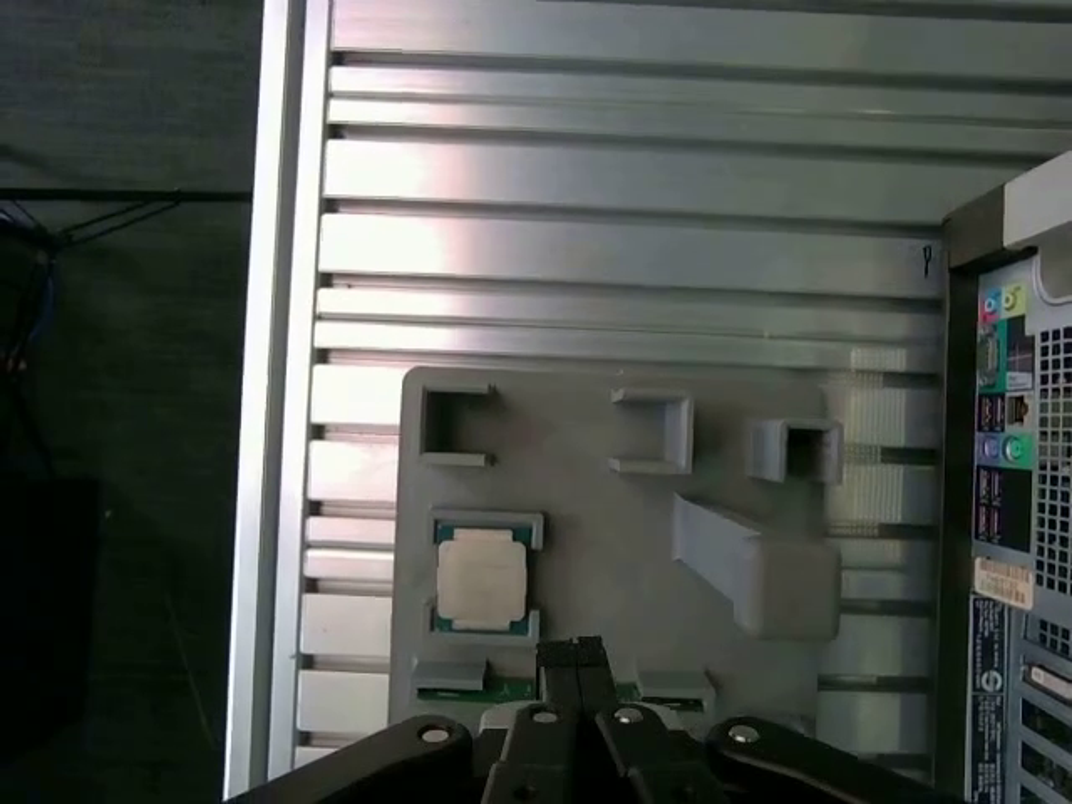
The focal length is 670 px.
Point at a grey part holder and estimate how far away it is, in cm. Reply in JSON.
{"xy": [779, 585], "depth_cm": 19.9}
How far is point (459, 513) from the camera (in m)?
0.33
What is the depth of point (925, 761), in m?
0.34
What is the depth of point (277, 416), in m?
0.35
